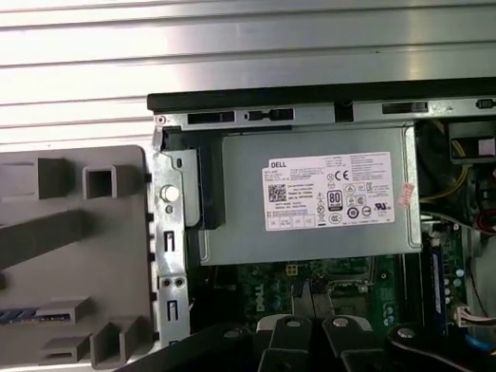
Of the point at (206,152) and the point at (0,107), the point at (0,107) is lower.
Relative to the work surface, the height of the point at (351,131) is 15.6 centimeters.
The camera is 37.9 centimeters above the work surface.
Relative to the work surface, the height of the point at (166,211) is 16.8 centimeters.
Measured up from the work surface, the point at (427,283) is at 1.9 centimeters.
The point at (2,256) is 11.2 centimeters above the work surface.
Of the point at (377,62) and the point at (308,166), the point at (308,166) is higher.
